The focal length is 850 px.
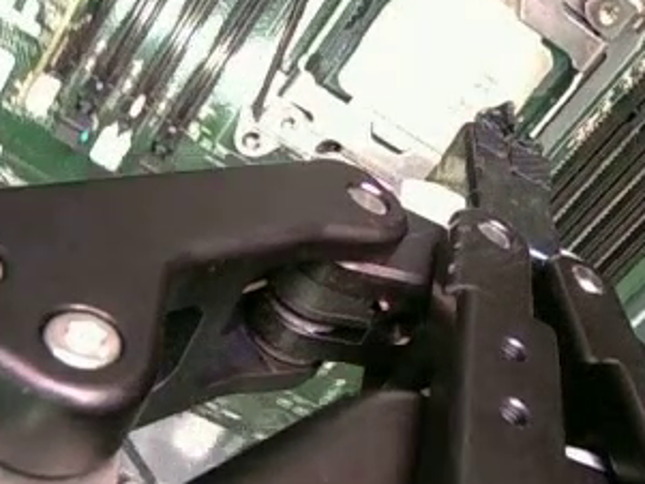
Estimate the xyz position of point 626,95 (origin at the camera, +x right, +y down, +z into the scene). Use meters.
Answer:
(0.079, -0.038, 0.212)

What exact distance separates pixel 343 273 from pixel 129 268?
3.4 centimetres

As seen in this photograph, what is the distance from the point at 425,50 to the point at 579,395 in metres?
0.121

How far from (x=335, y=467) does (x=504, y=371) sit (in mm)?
22

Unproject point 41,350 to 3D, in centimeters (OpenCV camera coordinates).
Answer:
(-2.2, 0.8, 6.9)

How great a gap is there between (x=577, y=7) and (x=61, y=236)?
0.512 ft

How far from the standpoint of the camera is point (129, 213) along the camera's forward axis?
9.0cm

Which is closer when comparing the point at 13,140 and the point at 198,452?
the point at 13,140

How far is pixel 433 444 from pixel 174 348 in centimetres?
3.6

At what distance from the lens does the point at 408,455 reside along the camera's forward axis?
0.264 feet

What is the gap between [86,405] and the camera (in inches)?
2.67

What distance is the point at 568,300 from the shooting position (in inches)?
4.55

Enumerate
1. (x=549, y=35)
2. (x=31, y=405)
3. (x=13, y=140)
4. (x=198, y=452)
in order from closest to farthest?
(x=31, y=405) → (x=549, y=35) → (x=13, y=140) → (x=198, y=452)

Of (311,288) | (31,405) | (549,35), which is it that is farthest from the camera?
(549,35)

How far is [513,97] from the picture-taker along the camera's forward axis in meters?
0.207

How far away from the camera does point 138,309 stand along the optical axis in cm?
7.8

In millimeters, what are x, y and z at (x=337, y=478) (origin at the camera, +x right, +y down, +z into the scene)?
(1, 21, 75)

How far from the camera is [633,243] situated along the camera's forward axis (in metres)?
0.234

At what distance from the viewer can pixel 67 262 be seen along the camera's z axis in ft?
0.260

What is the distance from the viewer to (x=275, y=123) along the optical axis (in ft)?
0.720

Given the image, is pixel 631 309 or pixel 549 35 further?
pixel 631 309

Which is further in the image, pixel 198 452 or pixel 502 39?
pixel 198 452

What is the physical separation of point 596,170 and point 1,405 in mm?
186
